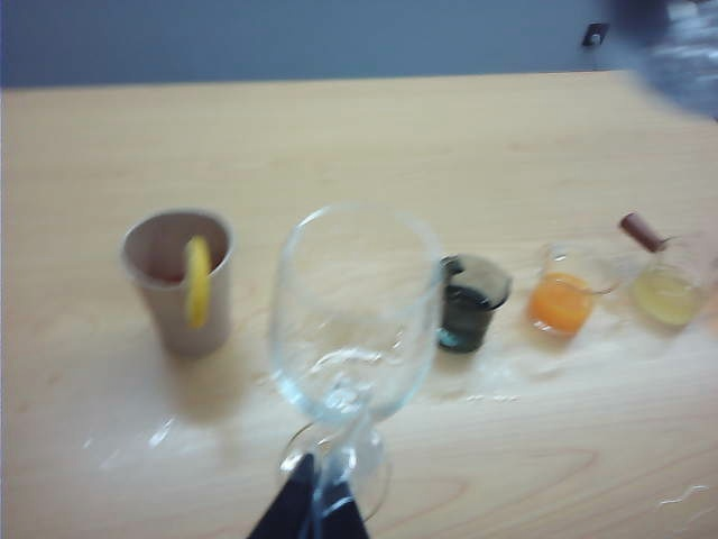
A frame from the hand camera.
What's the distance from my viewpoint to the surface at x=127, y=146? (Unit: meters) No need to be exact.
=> 0.58
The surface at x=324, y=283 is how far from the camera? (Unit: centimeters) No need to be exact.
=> 46
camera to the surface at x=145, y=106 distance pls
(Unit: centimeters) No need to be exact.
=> 64
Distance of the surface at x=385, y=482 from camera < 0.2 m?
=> No.
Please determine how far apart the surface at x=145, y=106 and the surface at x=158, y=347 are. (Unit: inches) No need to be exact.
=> 15
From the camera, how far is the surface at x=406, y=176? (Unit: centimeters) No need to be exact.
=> 59
